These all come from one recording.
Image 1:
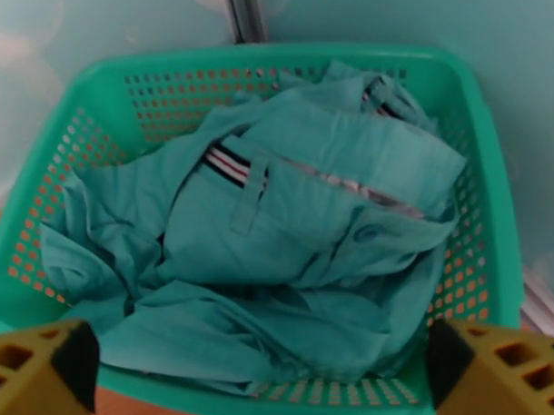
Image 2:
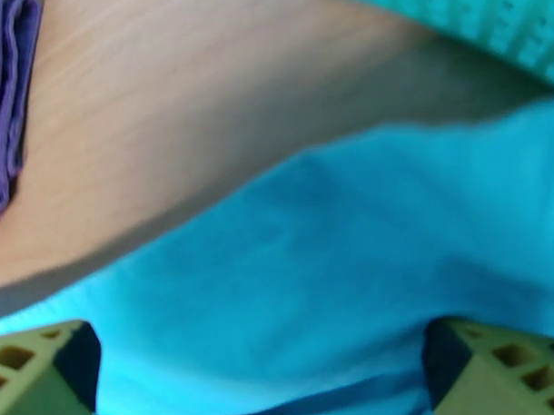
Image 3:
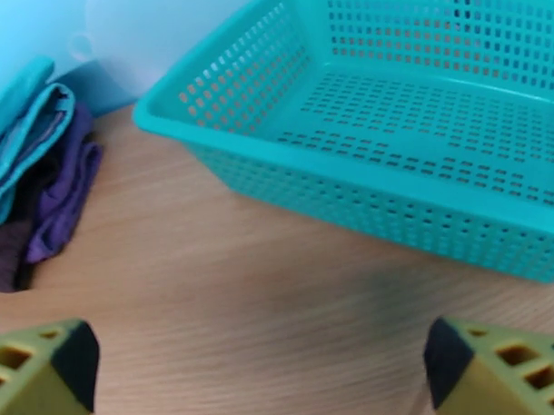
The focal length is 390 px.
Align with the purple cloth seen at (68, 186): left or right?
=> left
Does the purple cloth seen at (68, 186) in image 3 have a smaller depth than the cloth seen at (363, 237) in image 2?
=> No
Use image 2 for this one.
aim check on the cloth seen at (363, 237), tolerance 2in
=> Yes
